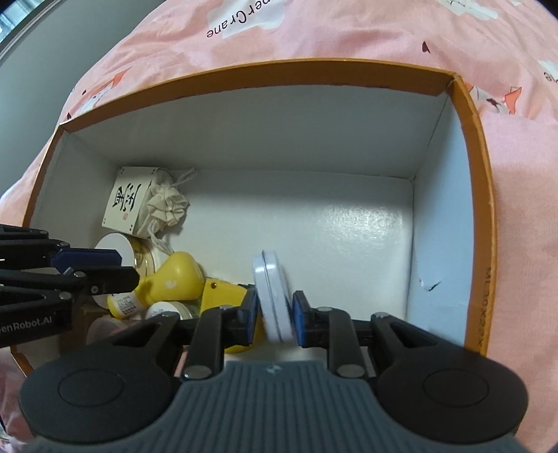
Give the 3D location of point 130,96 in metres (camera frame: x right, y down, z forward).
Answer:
(-0.094, -0.090, 0.134)

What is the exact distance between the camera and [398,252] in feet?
0.58

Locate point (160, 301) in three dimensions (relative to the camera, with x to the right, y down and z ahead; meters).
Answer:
(-0.086, 0.050, 0.179)

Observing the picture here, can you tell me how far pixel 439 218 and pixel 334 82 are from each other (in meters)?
0.09

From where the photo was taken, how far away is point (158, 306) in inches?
6.93

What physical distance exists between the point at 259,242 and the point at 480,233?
160 mm

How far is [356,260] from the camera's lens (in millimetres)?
184

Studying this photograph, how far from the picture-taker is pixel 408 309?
16.1 centimetres

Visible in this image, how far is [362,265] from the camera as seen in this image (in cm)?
18.2

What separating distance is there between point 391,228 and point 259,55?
289 millimetres

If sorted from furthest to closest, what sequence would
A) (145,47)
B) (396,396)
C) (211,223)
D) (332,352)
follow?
(145,47), (211,223), (332,352), (396,396)

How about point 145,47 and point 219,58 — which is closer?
point 219,58

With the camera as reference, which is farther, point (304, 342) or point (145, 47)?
point (145, 47)

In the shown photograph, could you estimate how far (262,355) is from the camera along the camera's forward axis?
184mm

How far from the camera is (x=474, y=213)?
0.255 ft

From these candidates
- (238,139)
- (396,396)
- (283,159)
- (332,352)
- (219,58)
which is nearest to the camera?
(396,396)

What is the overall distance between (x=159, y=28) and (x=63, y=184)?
40.3 cm

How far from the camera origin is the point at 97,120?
0.16m

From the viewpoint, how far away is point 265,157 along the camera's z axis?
200 mm

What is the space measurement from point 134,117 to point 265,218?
0.13 meters

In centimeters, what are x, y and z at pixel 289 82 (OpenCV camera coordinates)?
(0.8, -7.7, 11.5)

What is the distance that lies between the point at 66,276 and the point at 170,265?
0.09 metres
